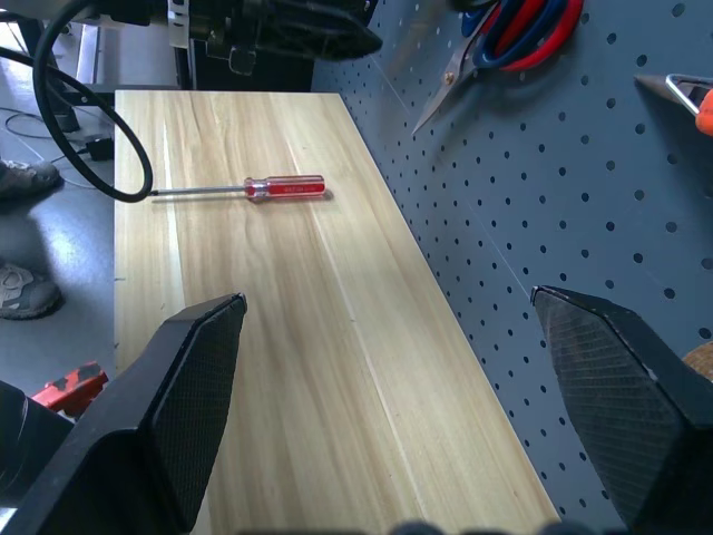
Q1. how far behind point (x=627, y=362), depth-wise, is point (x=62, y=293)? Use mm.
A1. 961 millimetres.

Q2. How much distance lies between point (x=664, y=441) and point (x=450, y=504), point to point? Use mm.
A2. 284 millimetres.

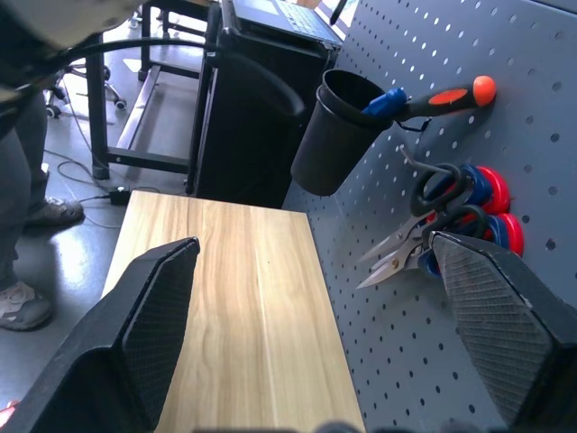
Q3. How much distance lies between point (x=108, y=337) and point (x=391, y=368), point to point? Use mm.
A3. 331 millimetres.

